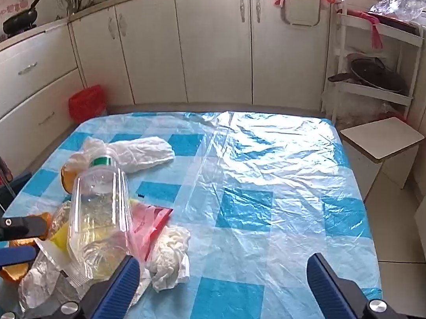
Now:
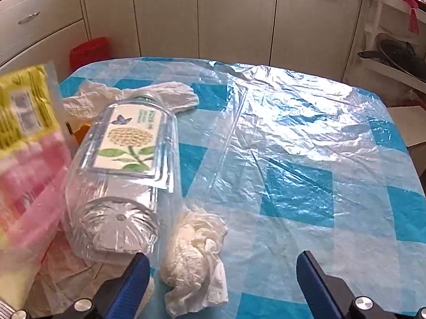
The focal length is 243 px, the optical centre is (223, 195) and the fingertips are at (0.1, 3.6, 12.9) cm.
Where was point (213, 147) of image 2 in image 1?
[185, 183]
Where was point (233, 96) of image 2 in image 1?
[202, 142]
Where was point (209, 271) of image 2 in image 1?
[178, 260]
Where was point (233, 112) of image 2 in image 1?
[201, 156]
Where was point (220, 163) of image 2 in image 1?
[190, 194]
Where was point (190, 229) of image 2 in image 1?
[166, 237]
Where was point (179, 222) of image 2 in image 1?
[160, 234]
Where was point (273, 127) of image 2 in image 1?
[230, 164]
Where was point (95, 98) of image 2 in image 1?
[96, 153]
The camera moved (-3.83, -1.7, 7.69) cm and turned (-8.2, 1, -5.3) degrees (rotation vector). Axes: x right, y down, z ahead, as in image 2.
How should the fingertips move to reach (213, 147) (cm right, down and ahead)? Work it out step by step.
In image 1: (185, 183)
Lens distortion: small
Corrected for the turn = (185, 183) rotated by (8.2, -1, 5.3) degrees = (183, 144)
Parallax in x = 183 - 213 = -30 px
Pixels from centre = 183 - 223 = -40 px
Depth = (focal length · move right - pixels from centre · move ahead) / parallax = (243 · (-3.83) - (-40) · 7.69) / (-30) = (-930.69 - (-307.6)) / (-30) = -623.09 / (-30) = 20.8 cm
Right of the camera = (x - centre x) · depth / focal length = (213 - 223) · 20.8 / 243 = -0.9 cm
Down from the camera = (y - centre y) · depth / focal length = (147 - 195) · 20.8 / 243 = -4.1 cm
From the fingertips = (right, down, depth) - fingertips = (-0.9, -4.1, 20.8) - (0.1, 3.6, 12.9) = (-1.0, -7.7, 7.9) cm
Is that point where the fingertips would close? no
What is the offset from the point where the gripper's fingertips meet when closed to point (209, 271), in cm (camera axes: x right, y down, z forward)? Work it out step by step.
In image 1: (178, 260)
Lens distortion: small
Corrected for the turn = (178, 260) rotated by (8.2, -1, 5.3) degrees = (171, 220)
Parallax in y = 220 - 271 = -51 px
Pixels from centre = 220 - 195 = 25 px
Depth = (focal length · move down - pixels from centre · move ahead) / parallax = (243 · (-1.7) - 25 · 7.69) / (-51) = (-413.1 - 192.25) / (-51) = -605.35 / (-51) = 11.9 cm
Right of the camera ≈ -0.7 cm
Down from the camera ≈ 3.9 cm
From the fingertips = (right, down, depth) - fingertips = (-0.7, 3.9, 11.9) - (0.1, 3.6, 12.9) = (-0.8, 0.3, -1.0) cm
Is that point where the fingertips would close? yes
